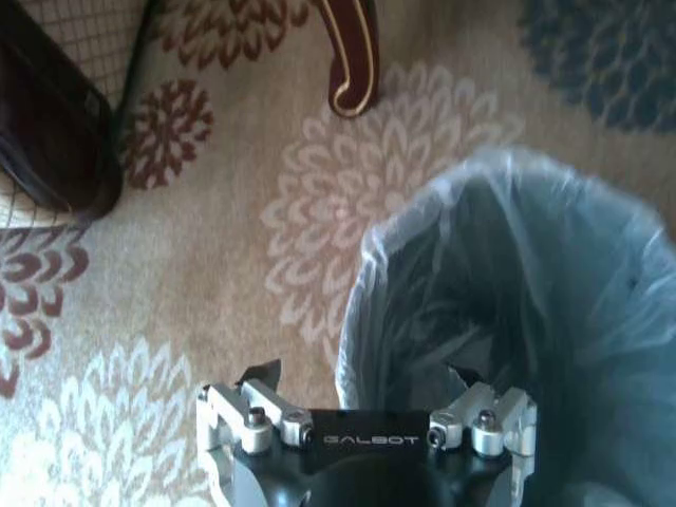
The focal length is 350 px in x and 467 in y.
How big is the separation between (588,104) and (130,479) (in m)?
0.858

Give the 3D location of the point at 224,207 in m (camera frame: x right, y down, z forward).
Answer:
(-0.214, -0.064, 0.624)

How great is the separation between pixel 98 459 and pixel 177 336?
19.2 centimetres

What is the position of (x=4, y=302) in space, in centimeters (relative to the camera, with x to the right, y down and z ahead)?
(-66.5, 7.3, 67.2)

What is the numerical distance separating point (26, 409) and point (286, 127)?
1.936ft

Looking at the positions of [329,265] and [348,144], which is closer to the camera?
[329,265]

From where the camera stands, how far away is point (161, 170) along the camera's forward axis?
0.711 metres

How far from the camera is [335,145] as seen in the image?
0.640 metres

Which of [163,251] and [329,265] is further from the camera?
[163,251]

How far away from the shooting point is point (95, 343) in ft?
1.958

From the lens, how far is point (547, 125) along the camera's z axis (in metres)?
0.541

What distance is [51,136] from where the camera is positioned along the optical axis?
22.21 inches

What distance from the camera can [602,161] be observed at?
0.515 meters

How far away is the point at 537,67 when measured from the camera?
0.596 meters

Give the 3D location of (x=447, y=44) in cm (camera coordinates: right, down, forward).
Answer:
(20.4, -30.4, 66.2)

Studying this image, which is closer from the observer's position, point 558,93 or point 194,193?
point 558,93

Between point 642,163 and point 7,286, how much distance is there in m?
1.135

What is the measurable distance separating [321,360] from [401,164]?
27.8cm

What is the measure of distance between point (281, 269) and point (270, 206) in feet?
0.318

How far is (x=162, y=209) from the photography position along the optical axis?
66.0 cm

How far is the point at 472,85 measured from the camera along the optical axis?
23.76 inches
